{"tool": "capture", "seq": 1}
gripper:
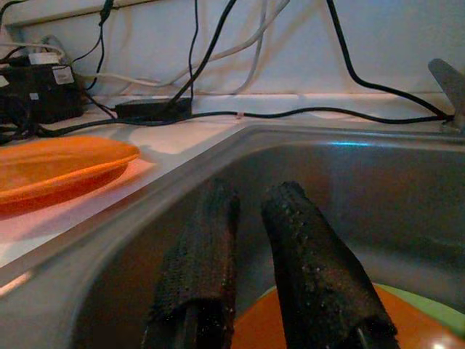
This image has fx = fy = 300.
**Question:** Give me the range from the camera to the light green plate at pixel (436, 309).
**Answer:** Roughly 30.4 cm

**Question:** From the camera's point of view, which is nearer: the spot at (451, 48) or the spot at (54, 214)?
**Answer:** The spot at (54, 214)

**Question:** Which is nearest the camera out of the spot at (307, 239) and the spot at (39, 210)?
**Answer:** The spot at (307, 239)

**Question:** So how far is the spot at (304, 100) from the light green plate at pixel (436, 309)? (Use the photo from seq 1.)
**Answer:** Roughly 31.3 cm

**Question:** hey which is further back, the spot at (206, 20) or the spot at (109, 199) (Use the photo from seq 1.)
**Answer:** The spot at (206, 20)

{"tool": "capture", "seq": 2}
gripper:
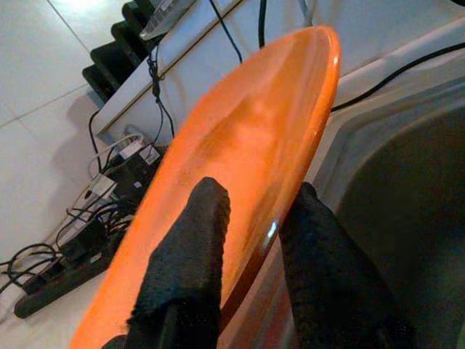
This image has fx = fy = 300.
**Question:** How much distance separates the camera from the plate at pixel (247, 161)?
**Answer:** Roughly 18.4 cm

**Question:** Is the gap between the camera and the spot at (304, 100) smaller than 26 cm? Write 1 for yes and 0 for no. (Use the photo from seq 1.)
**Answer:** 0

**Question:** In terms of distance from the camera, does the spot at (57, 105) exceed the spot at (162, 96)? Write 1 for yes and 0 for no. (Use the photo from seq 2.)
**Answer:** 1

